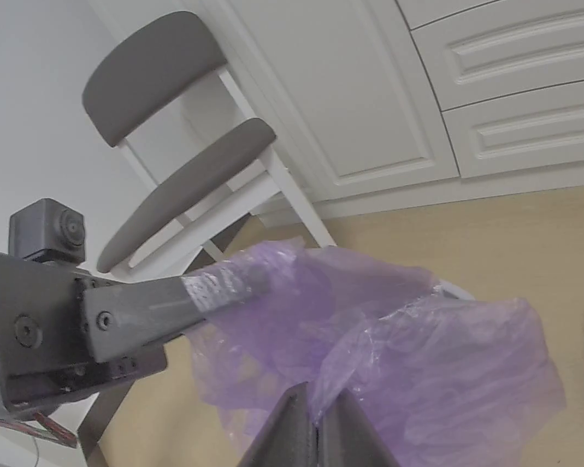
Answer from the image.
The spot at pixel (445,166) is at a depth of 628 mm.
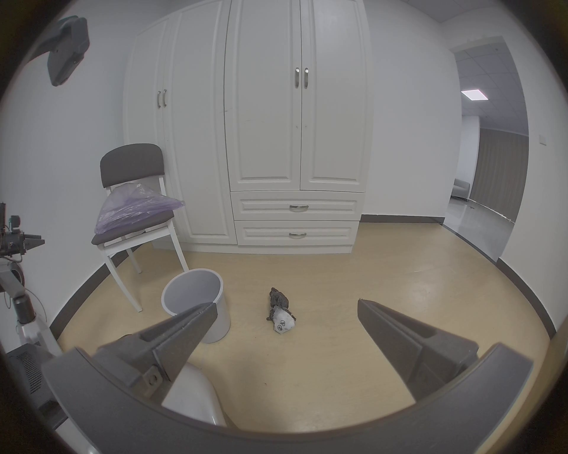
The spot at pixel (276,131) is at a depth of 706 mm.
